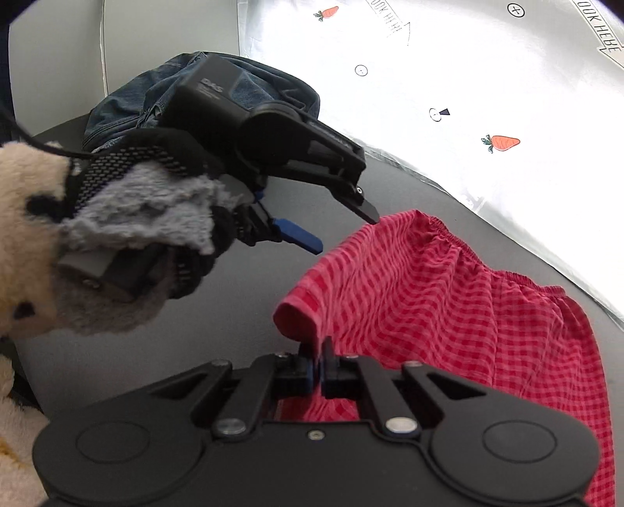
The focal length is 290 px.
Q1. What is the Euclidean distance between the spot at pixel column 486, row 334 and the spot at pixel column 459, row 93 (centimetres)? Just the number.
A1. 40.5

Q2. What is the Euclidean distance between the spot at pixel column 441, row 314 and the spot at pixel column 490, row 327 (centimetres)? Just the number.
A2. 6.0

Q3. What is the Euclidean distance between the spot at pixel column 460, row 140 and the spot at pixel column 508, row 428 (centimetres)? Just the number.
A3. 53.5

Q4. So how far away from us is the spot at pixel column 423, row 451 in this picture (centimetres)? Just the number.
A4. 4.6

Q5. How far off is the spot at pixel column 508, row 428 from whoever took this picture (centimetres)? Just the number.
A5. 4.7

